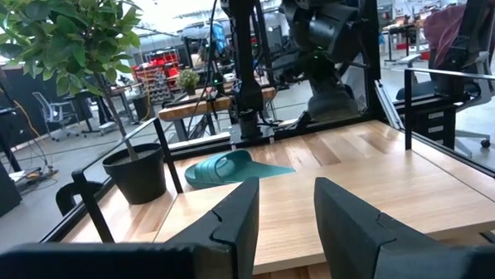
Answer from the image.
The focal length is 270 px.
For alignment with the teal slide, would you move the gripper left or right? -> Left!
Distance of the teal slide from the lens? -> Somewhere near 0.544 metres.
